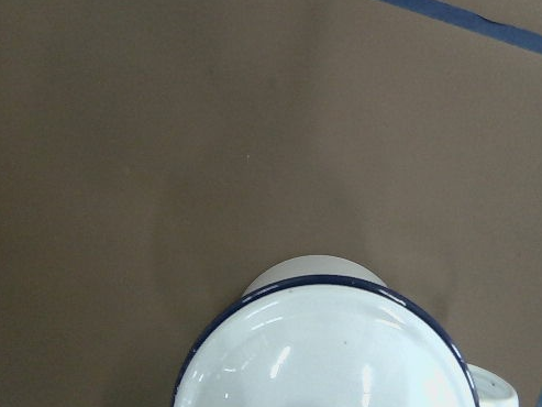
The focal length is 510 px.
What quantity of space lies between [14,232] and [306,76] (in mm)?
181

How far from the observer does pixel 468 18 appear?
267 mm

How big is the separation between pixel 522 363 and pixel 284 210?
15.5 centimetres

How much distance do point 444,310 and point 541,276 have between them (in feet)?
0.182

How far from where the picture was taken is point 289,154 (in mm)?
277

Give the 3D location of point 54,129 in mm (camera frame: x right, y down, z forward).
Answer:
(-118, -41, 283)

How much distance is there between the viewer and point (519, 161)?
0.269m

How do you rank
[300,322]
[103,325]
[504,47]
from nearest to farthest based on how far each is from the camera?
[300,322], [504,47], [103,325]

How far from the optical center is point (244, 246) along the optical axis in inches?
11.06

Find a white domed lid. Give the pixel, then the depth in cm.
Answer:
(316, 365), 17.2 cm

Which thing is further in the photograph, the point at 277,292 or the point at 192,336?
the point at 192,336

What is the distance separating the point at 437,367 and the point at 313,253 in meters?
0.113

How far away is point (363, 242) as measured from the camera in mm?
277

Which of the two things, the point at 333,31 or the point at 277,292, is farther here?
the point at 333,31

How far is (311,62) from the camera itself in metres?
0.274

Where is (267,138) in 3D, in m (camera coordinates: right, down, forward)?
(-0.002, -0.036, 0.277)

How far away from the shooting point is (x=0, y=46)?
28.4cm

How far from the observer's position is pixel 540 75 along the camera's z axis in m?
0.266
